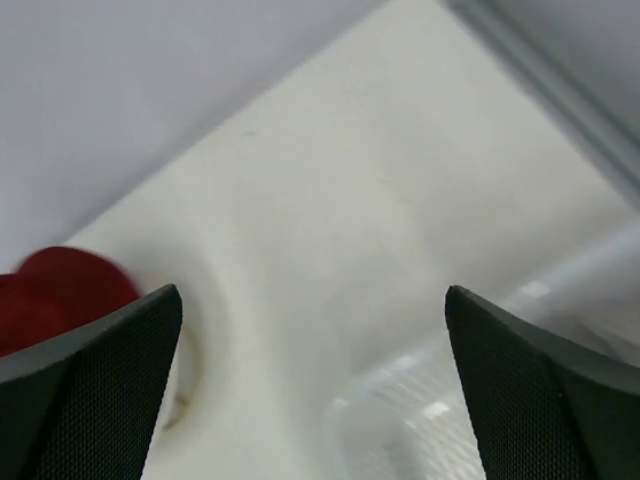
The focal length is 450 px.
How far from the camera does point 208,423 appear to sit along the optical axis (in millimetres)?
533

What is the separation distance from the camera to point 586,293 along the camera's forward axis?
0.338 m

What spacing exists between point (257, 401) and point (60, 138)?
420 mm

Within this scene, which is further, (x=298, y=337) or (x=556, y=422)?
(x=298, y=337)

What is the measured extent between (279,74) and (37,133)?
1.077 feet

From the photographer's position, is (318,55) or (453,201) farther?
(318,55)

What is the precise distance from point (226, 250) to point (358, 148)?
0.222 m

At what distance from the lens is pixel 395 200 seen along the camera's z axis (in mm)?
532

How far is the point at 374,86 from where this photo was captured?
0.598 metres

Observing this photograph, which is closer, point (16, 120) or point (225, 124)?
point (16, 120)

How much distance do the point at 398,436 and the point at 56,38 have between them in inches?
21.73

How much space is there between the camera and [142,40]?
0.520m

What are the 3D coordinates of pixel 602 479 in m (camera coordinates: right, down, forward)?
(0.045, 0.038, 0.070)

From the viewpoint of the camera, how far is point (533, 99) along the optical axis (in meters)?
0.508

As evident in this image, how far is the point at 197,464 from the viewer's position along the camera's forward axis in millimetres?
521

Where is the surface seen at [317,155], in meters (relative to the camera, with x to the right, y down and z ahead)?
(-0.005, -0.113, 0.598)

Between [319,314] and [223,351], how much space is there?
5.35 inches

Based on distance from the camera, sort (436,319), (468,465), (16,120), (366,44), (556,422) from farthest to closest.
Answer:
(366,44) → (16,120) → (436,319) → (468,465) → (556,422)

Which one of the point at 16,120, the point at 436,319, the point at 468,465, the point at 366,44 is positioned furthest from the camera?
the point at 366,44

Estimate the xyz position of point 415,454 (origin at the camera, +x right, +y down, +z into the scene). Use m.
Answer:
(0.092, 0.206, 0.427)

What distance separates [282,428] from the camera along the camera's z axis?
19.46 inches

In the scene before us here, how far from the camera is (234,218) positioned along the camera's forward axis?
618mm

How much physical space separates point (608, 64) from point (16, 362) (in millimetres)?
547
